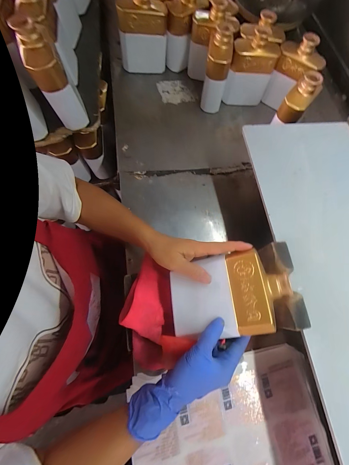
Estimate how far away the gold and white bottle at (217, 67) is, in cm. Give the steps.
Edge pixels: (225, 21), (210, 113)
Real span ~ 23.5 cm
Span in pixels = sqrt((225 - 210)**2 + (113 - 21)**2) = 93 px
Focal length ~ 220 px
Distance = focal length * real span / span in pixels = 220 * 23.5 / 93 = 55.6 cm
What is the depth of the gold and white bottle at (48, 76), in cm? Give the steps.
Edge pixels: (23, 25), (77, 130)
Real span ~ 23.8 cm
Span in pixels = sqrt((77 - 23)**2 + (130 - 25)**2) = 118 px
Distance = focal length * real span / span in pixels = 220 * 23.8 / 118 = 44.4 cm
